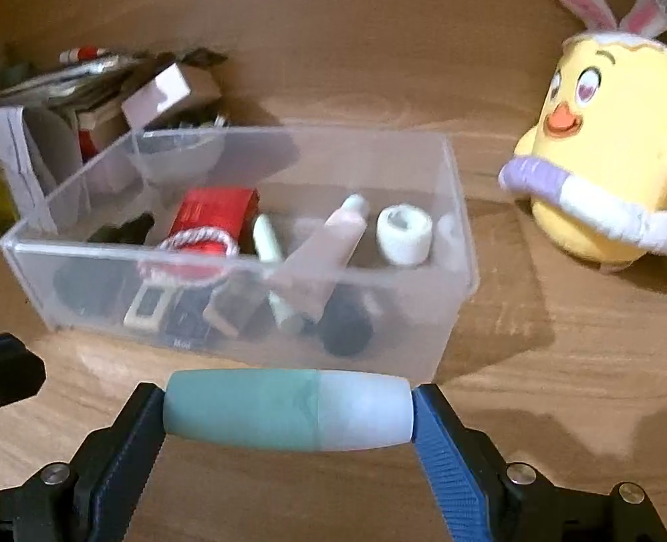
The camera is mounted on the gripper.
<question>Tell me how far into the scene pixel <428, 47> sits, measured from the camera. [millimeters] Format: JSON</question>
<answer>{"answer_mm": 322}</answer>
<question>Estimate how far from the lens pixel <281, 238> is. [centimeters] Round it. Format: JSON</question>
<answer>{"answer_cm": 30}</answer>
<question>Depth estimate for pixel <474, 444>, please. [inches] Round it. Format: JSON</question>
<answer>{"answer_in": 3}</answer>
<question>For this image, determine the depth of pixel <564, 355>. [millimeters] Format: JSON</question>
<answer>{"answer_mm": 215}</answer>
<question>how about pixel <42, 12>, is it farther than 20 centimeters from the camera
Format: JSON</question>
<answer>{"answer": true}</answer>
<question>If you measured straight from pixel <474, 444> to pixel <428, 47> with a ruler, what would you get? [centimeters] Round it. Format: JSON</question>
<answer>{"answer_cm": 34}</answer>
